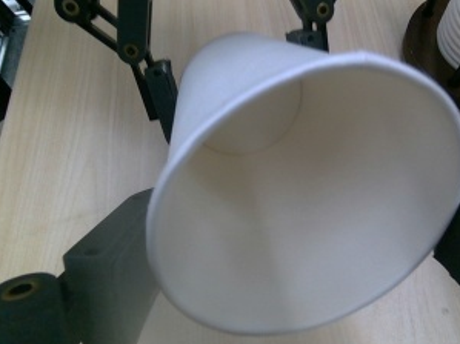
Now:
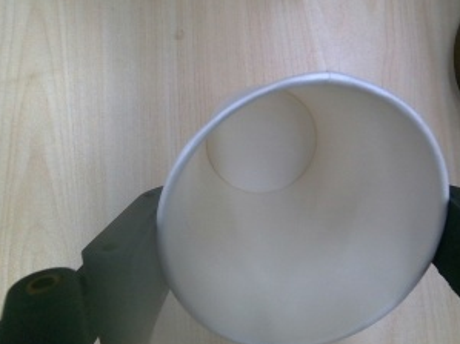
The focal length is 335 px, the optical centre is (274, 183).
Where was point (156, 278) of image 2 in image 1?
on the gripper
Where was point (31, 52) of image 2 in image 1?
[82, 196]
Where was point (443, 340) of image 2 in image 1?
out of view
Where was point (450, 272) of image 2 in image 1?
on the gripper
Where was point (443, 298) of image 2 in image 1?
out of view
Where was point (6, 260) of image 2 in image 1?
out of view
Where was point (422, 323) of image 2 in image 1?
out of view
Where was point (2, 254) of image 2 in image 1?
out of view
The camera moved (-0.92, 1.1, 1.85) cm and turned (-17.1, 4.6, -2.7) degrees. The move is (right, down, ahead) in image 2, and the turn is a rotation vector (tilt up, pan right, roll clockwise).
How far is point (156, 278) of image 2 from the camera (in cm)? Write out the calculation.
Match in image 1: it moves with the camera, so can't triangulate
Depth ≈ 7.6 cm
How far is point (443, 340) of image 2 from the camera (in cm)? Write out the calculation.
Match in image 1: out of view, so can't triangulate
Depth ≈ 17.0 cm
